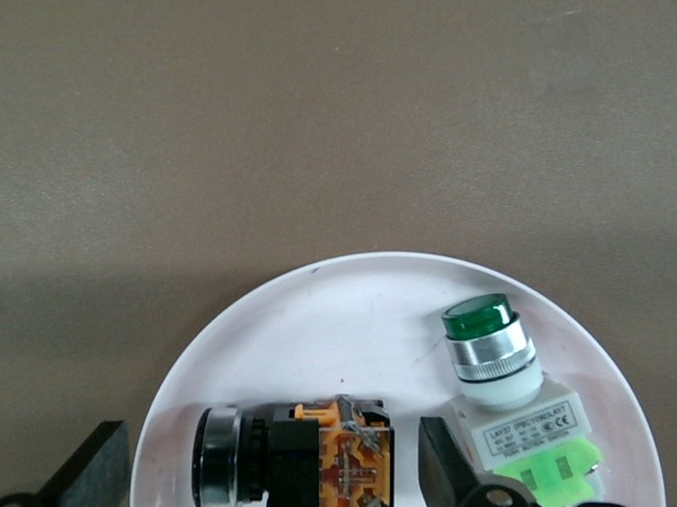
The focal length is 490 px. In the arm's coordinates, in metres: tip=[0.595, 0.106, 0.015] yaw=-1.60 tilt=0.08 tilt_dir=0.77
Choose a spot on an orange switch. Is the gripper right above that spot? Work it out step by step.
Orange switch: pixel (316, 463)
Going straight down, the gripper lands at: (276, 430)
Offset right in the image ≈ 0.013 m
Offset up in the image ≈ -0.009 m
Image right, in the arm's axes = (cos(yaw), sin(yaw)) = (cos(-1.60), sin(-1.60)) = (-0.029, -1.000)
Image up, in the arm's axes = (-sin(yaw), cos(yaw)) = (1.000, -0.029)
Move = offset right × image right + offset up × image up = 0.013 × (-0.029, -1.000) + (-0.009) × (1.000, -0.029) = (-0.009, -0.013) m
Goal = tip + move = (0.595, 0.106) + (-0.009, -0.013) = (0.586, 0.093) m
Distance to move = √((-0.009)² + (-0.013)²) = 0.016 m
Lined up (within 0.02 m)? 0.016 < 0.02, so yes
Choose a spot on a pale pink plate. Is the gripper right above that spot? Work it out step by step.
Pale pink plate: pixel (316, 315)
Going straight down, the gripper lands at: (276, 430)
Offset right in the image ≈ 0.013 m
Offset up in the image ≈ 0.034 m
Image right, in the arm's axes = (cos(yaw), sin(yaw)) = (cos(-1.60), sin(-1.60)) = (-0.029, -1.000)
Image up, in the arm's axes = (-sin(yaw), cos(yaw)) = (1.000, -0.029)
Move = offset right × image right + offset up × image up = 0.013 × (-0.029, -1.000) + 0.034 × (1.000, -0.029) = (0.034, -0.014) m
Goal = tip + move = (0.595, 0.106) + (0.034, -0.014) = (0.629, 0.092) m
Distance to move = √(0.034² + (-0.014)²) = 0.037 m
Lined up (within 0.02 m)? 0.037 ≥ 0.02, so no
